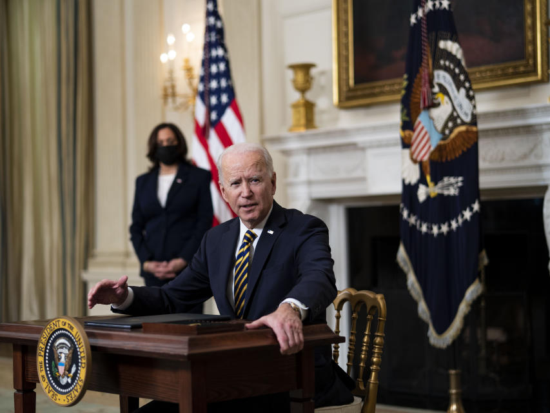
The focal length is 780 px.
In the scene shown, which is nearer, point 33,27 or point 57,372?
point 57,372

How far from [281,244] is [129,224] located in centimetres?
556

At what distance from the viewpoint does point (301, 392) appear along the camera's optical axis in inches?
78.9

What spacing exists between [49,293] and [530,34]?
232 inches

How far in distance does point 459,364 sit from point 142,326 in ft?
13.0

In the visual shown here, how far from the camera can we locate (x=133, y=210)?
5508mm

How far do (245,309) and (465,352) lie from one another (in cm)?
349

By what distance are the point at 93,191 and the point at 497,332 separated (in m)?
4.55

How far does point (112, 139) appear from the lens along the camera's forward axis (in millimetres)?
7878

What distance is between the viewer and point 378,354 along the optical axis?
8.59 ft

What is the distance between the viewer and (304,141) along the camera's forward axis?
236 inches

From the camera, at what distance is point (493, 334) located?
5460 mm

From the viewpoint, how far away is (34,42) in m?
8.97

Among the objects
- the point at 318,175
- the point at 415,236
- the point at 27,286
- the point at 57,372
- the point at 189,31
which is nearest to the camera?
the point at 57,372

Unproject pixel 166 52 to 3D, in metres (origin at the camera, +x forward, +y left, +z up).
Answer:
(7.52, 1.05, 1.48)

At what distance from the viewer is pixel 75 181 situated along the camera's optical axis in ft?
27.0

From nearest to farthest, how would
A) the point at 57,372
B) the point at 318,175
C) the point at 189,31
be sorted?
the point at 57,372, the point at 318,175, the point at 189,31

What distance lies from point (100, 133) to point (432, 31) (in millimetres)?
4195

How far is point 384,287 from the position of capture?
6049 millimetres

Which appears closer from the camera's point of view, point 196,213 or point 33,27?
point 196,213

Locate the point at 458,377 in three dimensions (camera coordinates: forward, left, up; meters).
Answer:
(4.55, -1.07, -1.00)

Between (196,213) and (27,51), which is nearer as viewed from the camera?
(196,213)

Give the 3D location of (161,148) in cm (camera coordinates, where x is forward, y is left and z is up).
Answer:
(533, 77, 39)
